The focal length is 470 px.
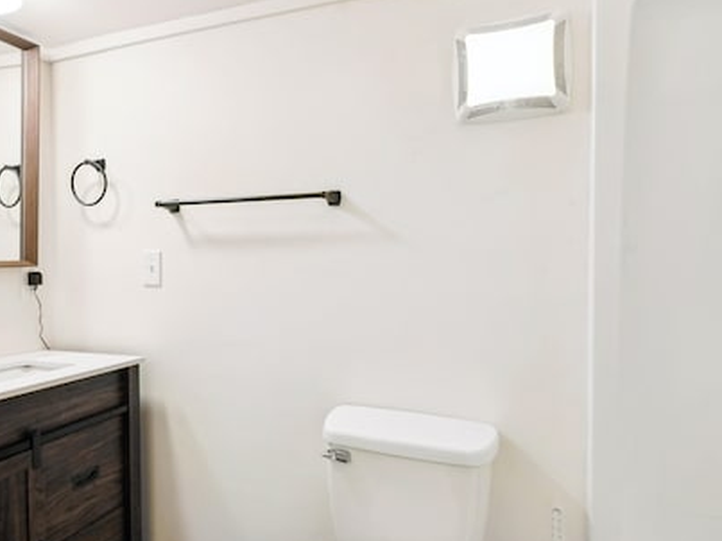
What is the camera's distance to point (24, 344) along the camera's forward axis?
180cm

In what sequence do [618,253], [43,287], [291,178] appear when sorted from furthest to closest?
[43,287], [291,178], [618,253]

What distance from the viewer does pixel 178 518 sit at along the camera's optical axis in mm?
1706

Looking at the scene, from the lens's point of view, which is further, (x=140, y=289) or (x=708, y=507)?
(x=140, y=289)

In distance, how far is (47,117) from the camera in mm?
1843

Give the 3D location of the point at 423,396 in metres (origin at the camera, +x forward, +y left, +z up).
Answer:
(1.41, -0.18, -0.37)

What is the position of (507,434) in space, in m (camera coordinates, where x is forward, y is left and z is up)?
(1.33, -0.40, -0.45)

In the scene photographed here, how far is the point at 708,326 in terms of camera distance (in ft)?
3.86

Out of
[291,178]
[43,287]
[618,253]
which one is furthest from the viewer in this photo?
[43,287]

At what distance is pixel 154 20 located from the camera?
5.43 feet

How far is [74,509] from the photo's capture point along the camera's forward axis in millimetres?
1440

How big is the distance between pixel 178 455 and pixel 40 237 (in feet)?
3.36

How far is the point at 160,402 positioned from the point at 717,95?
192 centimetres

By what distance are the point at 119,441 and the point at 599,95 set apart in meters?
1.79

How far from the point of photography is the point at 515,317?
1315mm

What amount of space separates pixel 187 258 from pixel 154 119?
533mm

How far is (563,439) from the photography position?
128 cm

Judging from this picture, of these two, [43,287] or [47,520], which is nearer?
[47,520]

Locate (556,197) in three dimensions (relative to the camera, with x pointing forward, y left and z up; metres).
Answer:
(1.28, -0.52, 0.20)

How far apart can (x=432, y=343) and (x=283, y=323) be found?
49 cm

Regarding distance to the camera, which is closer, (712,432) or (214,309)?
(712,432)

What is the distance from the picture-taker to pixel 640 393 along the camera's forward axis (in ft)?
3.93

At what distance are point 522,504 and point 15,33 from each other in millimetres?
2338
